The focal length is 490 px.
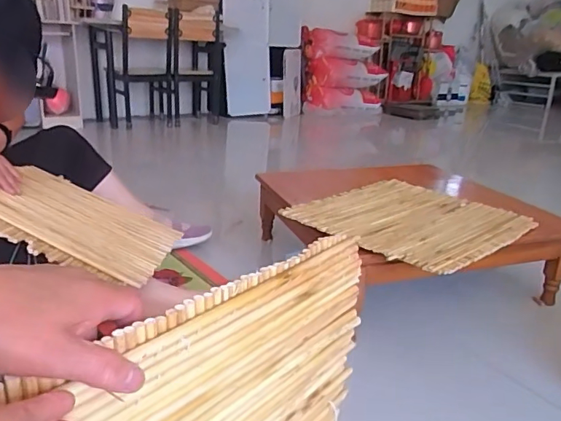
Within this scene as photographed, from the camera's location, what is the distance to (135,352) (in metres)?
0.298

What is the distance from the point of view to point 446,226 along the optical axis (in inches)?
45.14

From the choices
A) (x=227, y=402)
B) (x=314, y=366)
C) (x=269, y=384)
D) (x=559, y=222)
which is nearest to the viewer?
(x=227, y=402)

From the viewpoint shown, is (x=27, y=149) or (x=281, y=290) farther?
(x=27, y=149)

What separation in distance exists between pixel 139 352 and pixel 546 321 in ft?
3.937

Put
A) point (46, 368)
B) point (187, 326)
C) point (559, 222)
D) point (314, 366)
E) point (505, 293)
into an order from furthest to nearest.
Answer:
1. point (505, 293)
2. point (559, 222)
3. point (314, 366)
4. point (187, 326)
5. point (46, 368)

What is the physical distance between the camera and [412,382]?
104.6cm

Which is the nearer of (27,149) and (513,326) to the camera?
(513,326)

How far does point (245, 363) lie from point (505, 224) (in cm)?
96.8

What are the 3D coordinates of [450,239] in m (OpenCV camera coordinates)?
(0.372, 0.064, 1.063)

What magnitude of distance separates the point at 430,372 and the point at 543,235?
448 millimetres

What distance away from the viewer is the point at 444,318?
1273 mm

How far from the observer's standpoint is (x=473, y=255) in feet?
3.303

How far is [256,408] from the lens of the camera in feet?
1.344

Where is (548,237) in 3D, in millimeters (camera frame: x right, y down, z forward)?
(660, 66, 1198)

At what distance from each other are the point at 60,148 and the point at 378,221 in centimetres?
93.4

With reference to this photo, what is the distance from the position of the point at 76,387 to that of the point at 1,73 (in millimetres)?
1066

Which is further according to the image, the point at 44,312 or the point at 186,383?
the point at 186,383

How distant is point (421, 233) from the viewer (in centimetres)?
109.8

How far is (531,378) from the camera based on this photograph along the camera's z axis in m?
1.009

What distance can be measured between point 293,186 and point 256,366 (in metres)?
1.328

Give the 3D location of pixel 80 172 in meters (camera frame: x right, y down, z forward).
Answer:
(-0.585, -0.110, 1.422)

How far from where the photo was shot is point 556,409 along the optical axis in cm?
91.0
